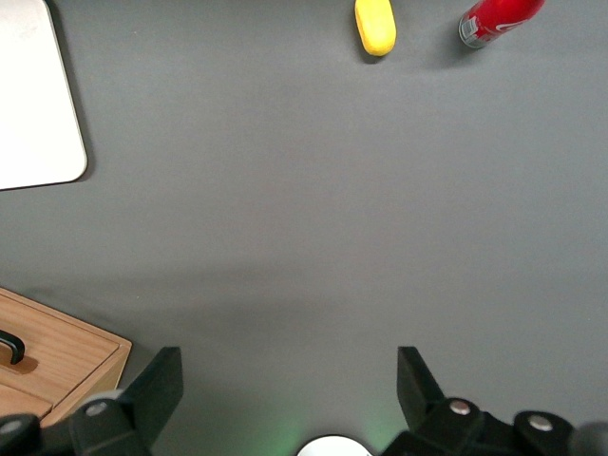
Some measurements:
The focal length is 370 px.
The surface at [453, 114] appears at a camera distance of 20.5 in.
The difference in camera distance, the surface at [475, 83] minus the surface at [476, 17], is 2.7 in.
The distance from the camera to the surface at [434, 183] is 21.4 in.
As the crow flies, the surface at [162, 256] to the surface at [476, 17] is 21.4 in.
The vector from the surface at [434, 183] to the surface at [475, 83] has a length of 5.9 in.
